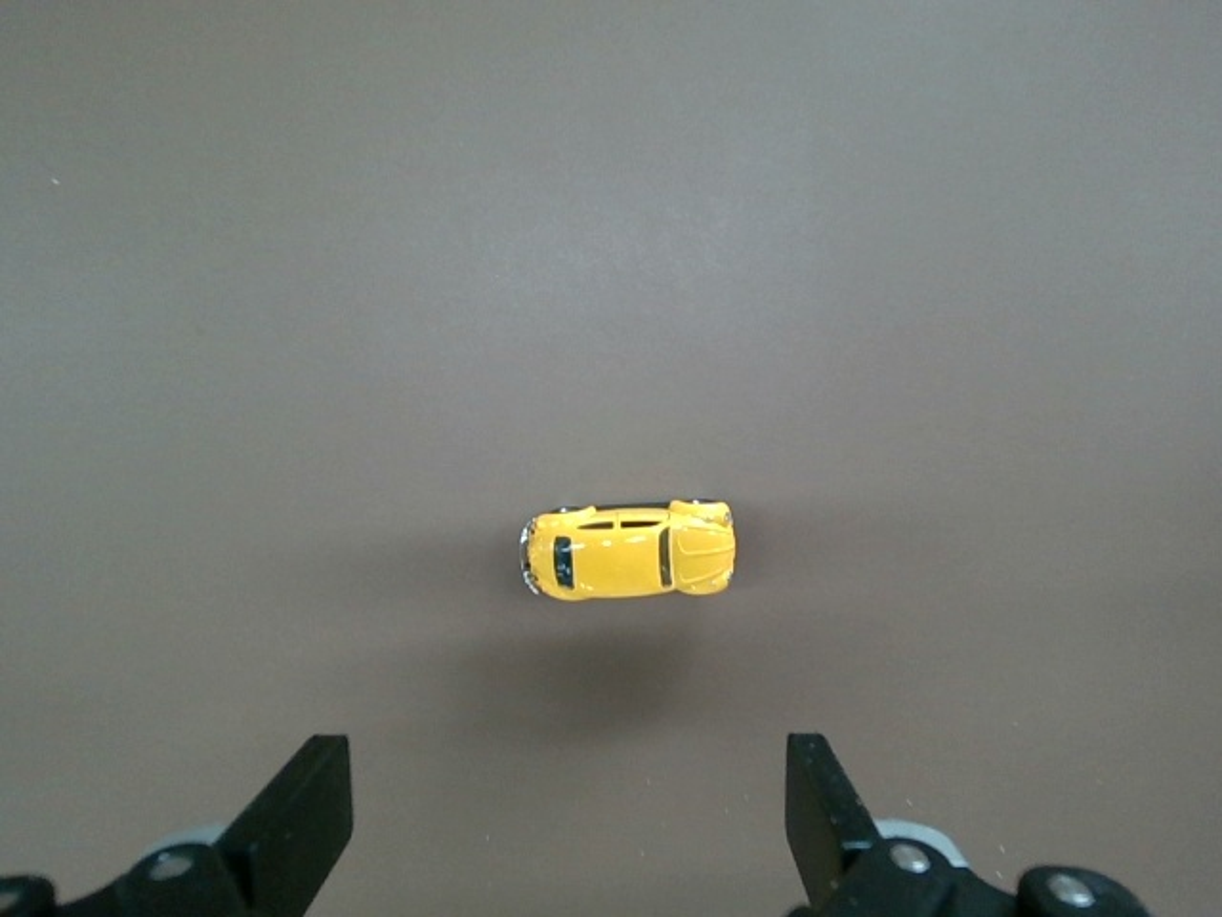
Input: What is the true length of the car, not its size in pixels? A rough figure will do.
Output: Roughly 108 mm at its longest.
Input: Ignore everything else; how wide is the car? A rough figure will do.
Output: Around 45 mm across.
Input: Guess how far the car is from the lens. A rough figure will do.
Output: The depth is 360 mm.
